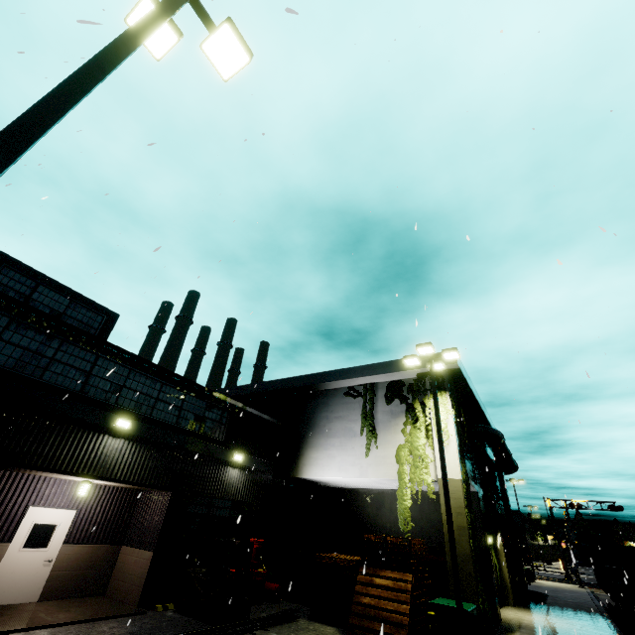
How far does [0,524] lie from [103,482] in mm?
2750

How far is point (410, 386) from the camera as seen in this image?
55.9ft

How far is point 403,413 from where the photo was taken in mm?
16531

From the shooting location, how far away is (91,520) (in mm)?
11711

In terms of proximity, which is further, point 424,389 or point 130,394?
point 424,389

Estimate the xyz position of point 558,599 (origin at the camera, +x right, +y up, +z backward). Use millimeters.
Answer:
(16731, -19629, -22078)

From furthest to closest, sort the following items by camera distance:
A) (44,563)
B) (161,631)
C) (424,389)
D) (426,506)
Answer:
(426,506) → (424,389) → (44,563) → (161,631)

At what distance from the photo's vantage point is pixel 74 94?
10.1 feet

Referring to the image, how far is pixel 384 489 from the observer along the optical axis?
1886cm

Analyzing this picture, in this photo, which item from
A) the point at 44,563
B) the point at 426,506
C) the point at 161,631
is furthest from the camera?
the point at 426,506

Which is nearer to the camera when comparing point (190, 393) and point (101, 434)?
point (101, 434)

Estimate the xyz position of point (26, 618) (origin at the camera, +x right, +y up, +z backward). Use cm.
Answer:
(-791, -818, -862)

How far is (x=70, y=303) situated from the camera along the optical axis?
1375cm

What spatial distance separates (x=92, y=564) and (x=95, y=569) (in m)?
0.23

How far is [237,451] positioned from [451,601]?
10276mm

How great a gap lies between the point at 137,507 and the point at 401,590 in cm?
1056

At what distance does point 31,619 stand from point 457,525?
13.9 meters

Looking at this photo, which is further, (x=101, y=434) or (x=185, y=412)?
(x=185, y=412)

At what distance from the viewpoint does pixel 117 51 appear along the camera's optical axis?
142 inches

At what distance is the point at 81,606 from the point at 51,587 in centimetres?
131

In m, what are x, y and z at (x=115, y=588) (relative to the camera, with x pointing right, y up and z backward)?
(-7.28, -9.78, -11.45)

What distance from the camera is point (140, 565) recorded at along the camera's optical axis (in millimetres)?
11398

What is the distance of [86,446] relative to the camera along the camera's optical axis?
34.1 feet
